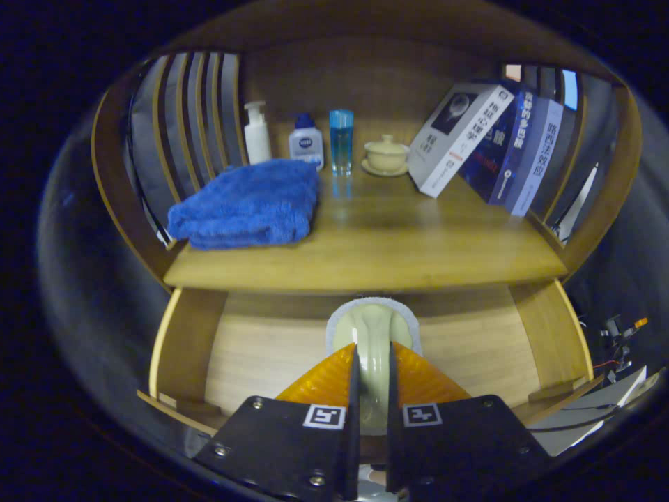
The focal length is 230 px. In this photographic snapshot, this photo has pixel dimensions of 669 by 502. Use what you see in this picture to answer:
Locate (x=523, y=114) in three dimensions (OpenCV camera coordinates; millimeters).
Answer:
(247, -232, 175)

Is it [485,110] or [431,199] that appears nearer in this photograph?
[485,110]

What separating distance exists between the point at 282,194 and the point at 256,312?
0.205 m

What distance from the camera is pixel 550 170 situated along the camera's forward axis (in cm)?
20.3

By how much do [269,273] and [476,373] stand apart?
293 millimetres

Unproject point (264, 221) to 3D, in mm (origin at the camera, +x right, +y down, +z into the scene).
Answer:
(-72, -34, 222)

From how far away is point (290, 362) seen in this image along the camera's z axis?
261 millimetres

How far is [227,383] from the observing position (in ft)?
0.773

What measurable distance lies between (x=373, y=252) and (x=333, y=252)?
4.2 cm

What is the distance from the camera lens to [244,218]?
0.222 metres

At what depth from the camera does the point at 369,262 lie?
0.229 m

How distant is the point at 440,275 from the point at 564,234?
1239 mm

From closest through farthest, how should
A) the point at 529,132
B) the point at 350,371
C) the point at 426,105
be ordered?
the point at 350,371
the point at 529,132
the point at 426,105

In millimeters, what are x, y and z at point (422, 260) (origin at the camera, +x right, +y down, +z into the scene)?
(92, 11, 226)

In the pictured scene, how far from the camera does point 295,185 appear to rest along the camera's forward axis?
25.5 cm

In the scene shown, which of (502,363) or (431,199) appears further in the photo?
(431,199)

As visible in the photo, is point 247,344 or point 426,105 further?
point 426,105

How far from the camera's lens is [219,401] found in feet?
0.693

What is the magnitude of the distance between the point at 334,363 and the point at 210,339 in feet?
0.864

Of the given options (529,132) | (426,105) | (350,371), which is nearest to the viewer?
(350,371)

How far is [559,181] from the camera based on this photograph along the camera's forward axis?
0.188 m

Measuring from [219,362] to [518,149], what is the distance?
56.4 centimetres

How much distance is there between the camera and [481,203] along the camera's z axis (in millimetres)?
313
